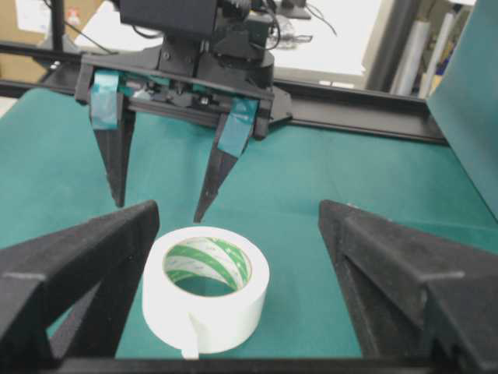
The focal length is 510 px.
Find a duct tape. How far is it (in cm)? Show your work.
Position in the image: (239, 124)
Edges: (229, 154), (247, 99)
Size in pixels = √((247 − 229)² + (154 − 99)²) = 58 px
Physical size ≈ 3.8 cm
Depth = focal length × physical size / size in pixels = 510 × 3.8 / 58 = 33.4 cm
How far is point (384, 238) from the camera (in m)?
0.104
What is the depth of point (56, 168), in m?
0.651
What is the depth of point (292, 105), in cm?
90.1
